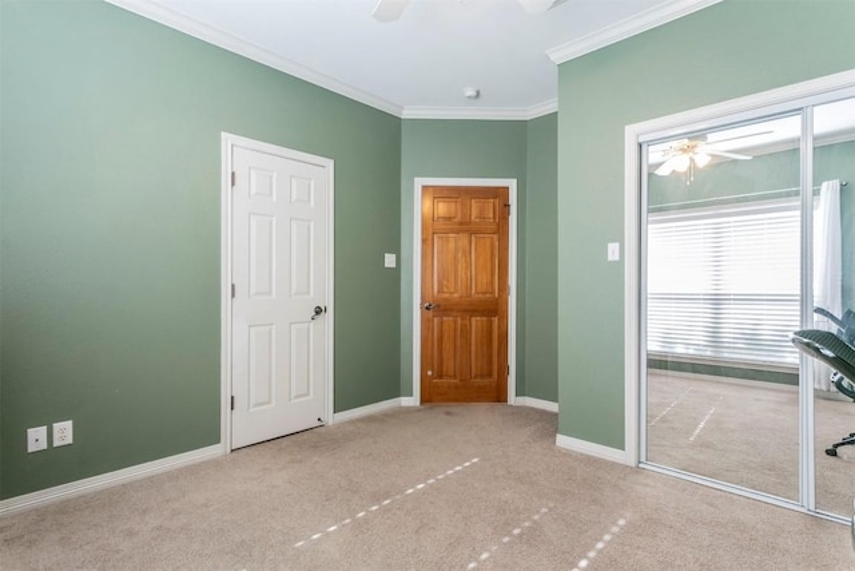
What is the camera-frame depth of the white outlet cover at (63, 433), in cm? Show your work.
Edge pixels: (62, 421), (62, 446)
True size across the view ≈ 13.0 cm
Size in pixels = 446 - 421 = 25 px
Focal length ≈ 450 px
Depth = focal length · true size / size in pixels = 450 · 13.0 / 25 = 234.0 cm
